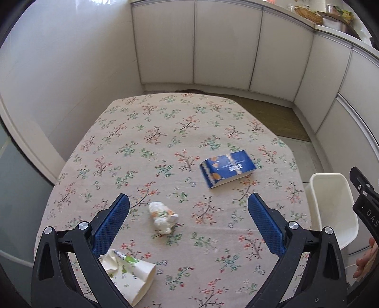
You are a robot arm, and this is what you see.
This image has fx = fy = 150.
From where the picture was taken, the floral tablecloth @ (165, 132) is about 14.0 in away.
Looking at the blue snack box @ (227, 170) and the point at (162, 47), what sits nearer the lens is the blue snack box @ (227, 170).
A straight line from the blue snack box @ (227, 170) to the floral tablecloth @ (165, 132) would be 6.9 in long.
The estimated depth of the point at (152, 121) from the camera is 15.0 in.
